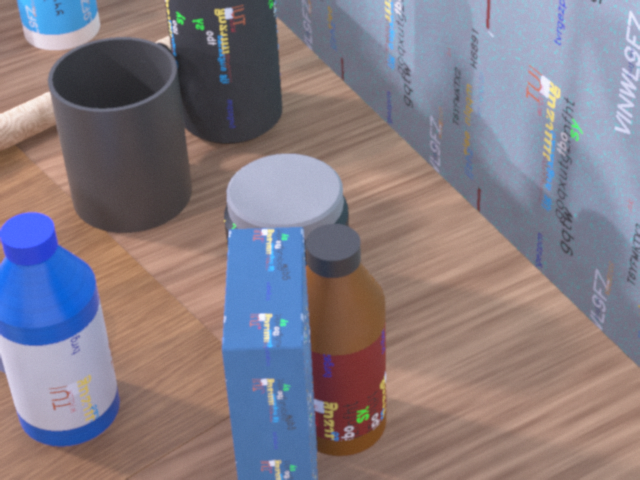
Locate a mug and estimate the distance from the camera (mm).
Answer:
(126, 144), 937 mm

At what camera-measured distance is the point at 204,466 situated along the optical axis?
0.830 metres

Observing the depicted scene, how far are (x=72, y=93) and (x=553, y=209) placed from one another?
15.18 inches

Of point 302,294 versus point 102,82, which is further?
point 102,82

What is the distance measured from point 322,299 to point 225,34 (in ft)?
0.986

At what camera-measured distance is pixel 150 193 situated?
0.970 metres

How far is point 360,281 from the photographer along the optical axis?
76.2cm

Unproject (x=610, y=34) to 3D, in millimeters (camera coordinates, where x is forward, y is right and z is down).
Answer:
(942, 198, -140)

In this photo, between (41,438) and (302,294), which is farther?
(41,438)

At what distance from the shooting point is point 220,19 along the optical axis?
38.59 inches

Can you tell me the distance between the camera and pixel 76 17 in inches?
45.43

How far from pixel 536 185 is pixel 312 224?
0.312m

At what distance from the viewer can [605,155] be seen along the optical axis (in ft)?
3.285

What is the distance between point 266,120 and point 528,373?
305 mm

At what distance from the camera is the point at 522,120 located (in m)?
1.087

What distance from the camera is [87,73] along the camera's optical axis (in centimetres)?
98.9

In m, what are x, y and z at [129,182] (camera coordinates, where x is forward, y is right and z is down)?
(0.958, -0.132, -0.040)

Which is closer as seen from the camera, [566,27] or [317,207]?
[317,207]

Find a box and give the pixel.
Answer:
[269, 355]
